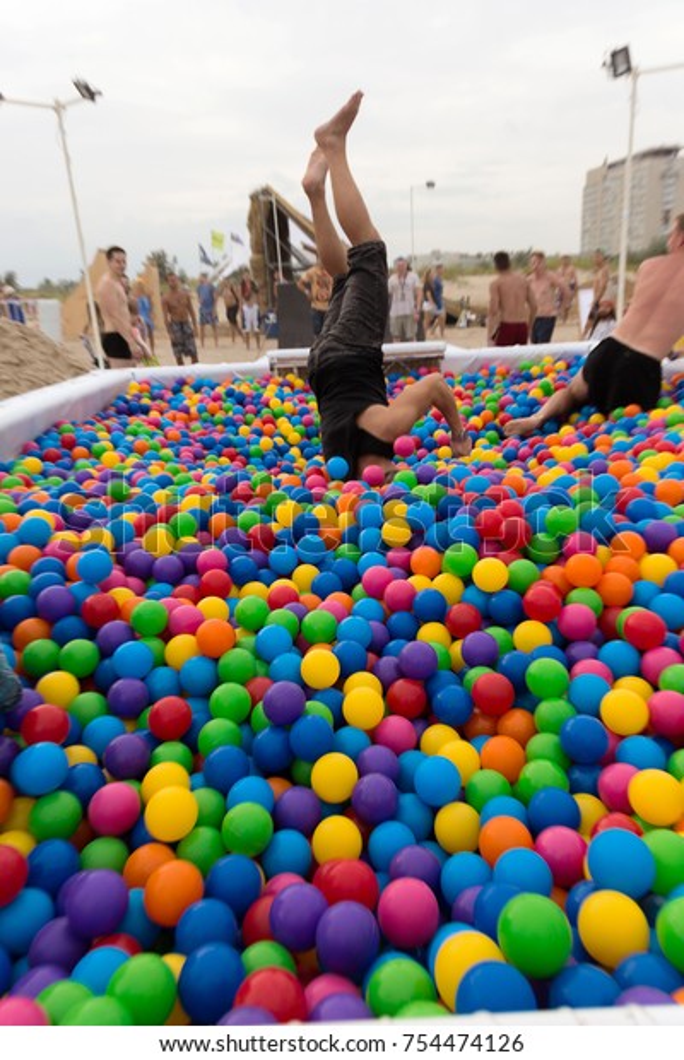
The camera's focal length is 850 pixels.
How far back from the lens is the green ball at <534, 936>? In centimeters, please. Just the number.
81.3
How far is the yellow ball at <613, 927> from the red ball at <274, 994>? In centimeters, please. Just the number.
34.3
I want to know how far the orange ball at <171, 891> is from the pink ball at <407, 913>. In centimeters, please. Just the number.
26.0
how far between the purple ball at <296, 915> and the green ball at <534, 936>
In centimeters, please. Just the number.
25.0
is the purple ball at <296, 915> closer than 50 centimeters to the camera
no
Quick check: how far is the surface at <416, 898> from the surface at <253, 903>? In centimeters, please. Just the number.
18.6
Along the camera's optical axis, how much farther is the surface at <286, 696> than the yellow ball at <613, 927>? In centimeters, please. Just the number.
30.1
Please determine how far apart the surface at <286, 696> and the surface at <113, 655> are. In centimeters, please. Just the number.
30.4
